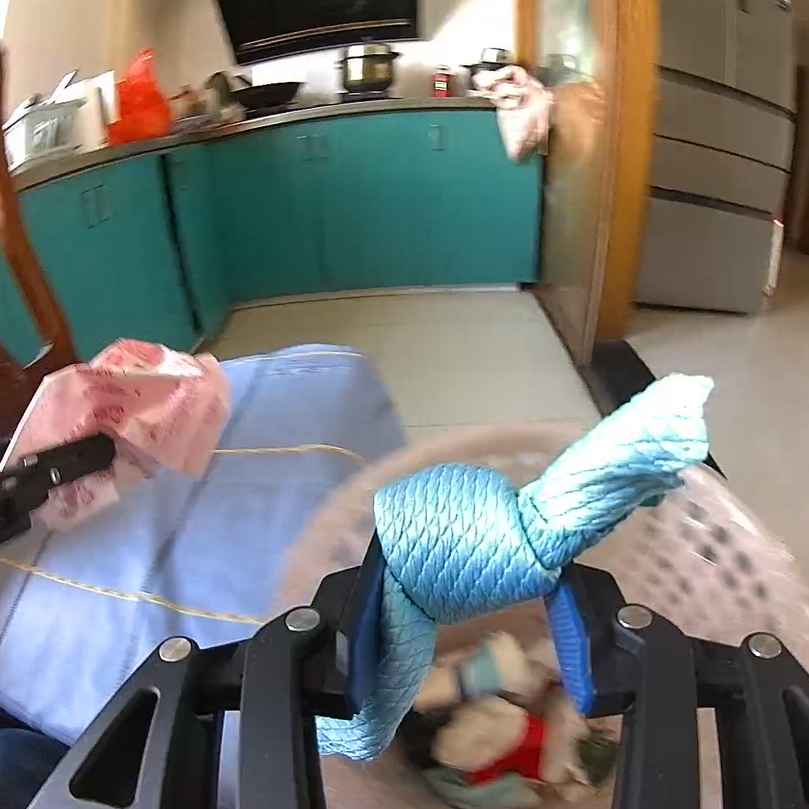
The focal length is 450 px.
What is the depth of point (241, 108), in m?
1.340
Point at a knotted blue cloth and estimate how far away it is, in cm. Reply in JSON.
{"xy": [499, 525], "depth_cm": 9.7}
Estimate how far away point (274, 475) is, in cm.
32.8
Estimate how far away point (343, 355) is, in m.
0.470
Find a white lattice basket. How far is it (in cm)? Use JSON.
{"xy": [724, 554], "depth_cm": 25.2}
